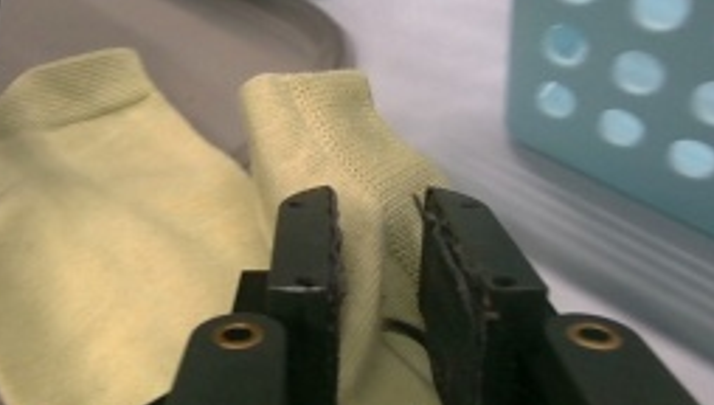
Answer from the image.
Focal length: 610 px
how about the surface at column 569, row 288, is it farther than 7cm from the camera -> Yes
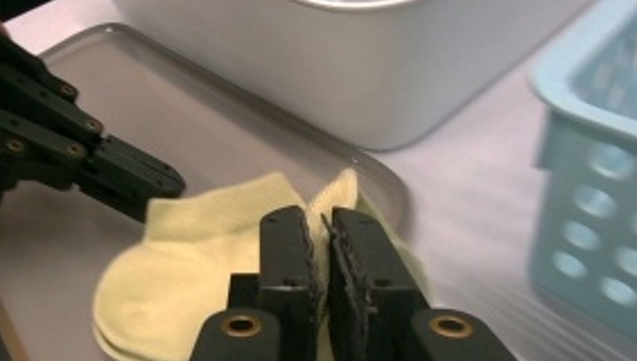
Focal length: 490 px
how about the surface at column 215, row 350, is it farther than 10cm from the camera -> No
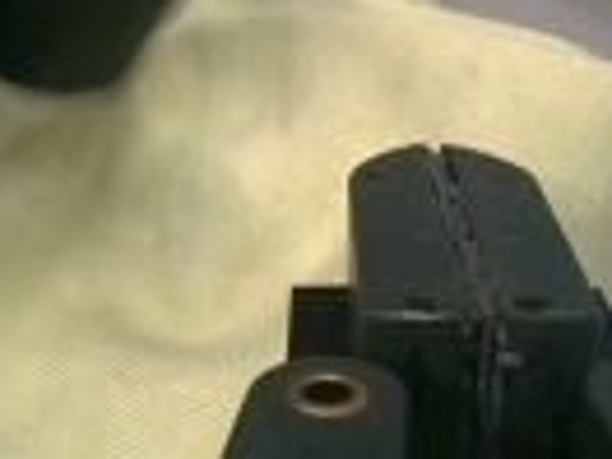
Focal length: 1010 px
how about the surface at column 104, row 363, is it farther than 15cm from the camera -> No
